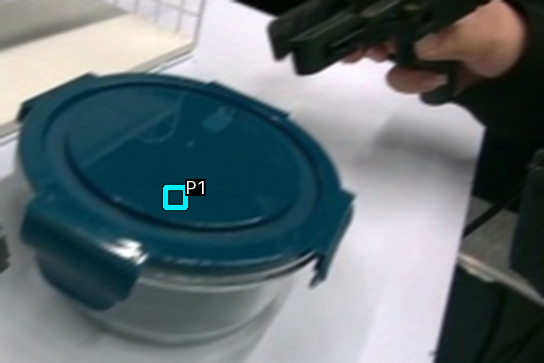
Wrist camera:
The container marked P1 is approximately 5 inches in width.
